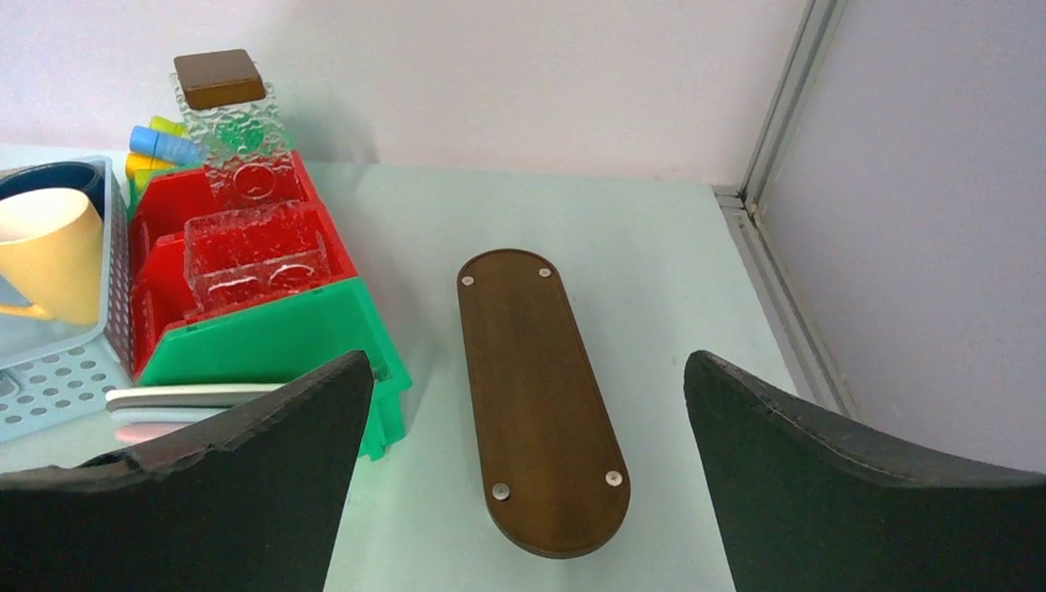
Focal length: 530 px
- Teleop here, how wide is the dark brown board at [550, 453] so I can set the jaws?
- Around 10.3 centimeters, I'd say.
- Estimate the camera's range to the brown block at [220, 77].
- The brown block at [220, 77] sits about 44.9 centimeters away.
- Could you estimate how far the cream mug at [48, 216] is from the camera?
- Looks like 45.2 centimeters.
